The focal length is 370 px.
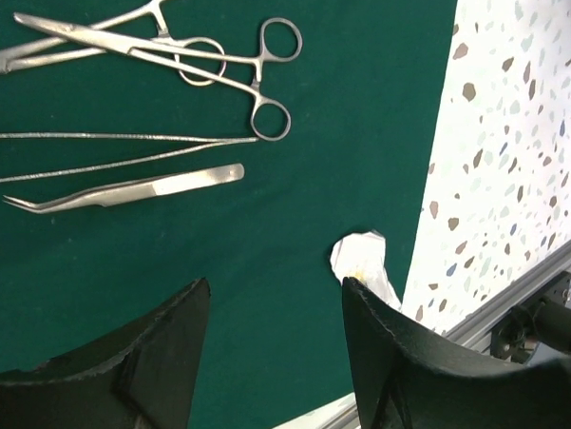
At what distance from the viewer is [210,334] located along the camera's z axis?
24.9cm

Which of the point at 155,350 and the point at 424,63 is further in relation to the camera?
the point at 424,63

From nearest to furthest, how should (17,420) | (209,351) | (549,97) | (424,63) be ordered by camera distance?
(17,420)
(209,351)
(424,63)
(549,97)

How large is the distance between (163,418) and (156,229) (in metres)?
0.133

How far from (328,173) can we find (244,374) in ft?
0.528

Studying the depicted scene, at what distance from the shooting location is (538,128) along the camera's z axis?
41.2 cm

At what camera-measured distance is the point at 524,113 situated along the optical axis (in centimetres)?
38.9

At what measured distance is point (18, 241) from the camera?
0.178 meters

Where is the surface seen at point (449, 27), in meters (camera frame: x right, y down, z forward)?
(0.130, -0.148, 0.289)

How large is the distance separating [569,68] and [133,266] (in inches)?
19.67

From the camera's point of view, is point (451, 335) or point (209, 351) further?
point (451, 335)

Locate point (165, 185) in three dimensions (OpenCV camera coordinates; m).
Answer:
(-0.066, -0.016, 0.205)

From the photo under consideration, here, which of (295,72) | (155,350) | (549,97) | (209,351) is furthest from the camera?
(549,97)

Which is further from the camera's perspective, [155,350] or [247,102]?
[247,102]

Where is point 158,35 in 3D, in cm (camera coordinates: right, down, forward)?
(-6.3, -8.8, 18.5)

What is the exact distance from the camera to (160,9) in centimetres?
18.3

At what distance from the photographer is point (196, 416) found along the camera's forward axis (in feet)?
0.859

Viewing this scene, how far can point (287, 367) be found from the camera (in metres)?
0.297

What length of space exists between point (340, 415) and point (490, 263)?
252mm

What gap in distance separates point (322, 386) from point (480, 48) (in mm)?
331

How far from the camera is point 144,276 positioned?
214mm

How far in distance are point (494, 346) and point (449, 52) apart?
402 mm

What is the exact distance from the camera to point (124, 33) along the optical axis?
0.178 metres
